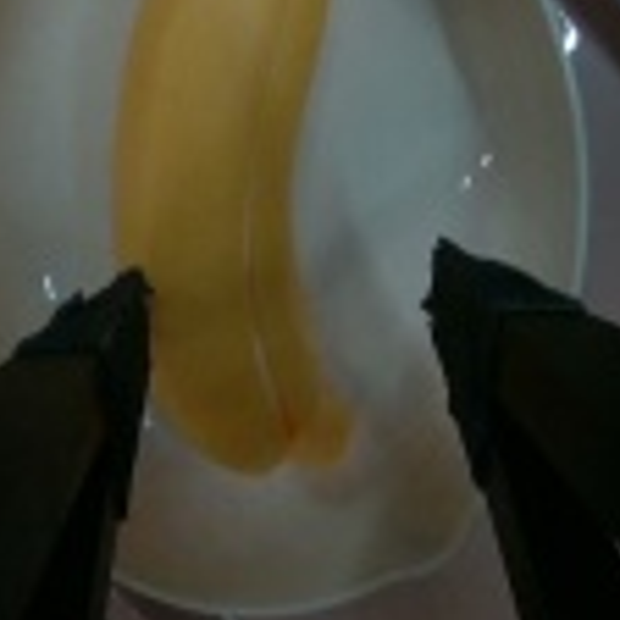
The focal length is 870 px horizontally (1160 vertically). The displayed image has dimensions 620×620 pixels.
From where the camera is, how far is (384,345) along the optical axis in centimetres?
17.0

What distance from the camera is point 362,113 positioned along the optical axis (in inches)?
6.21

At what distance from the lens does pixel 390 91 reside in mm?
157

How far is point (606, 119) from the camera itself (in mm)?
167

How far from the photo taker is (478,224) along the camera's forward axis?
162 mm

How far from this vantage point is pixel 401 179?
0.531ft

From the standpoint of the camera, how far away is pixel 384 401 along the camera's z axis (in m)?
0.172
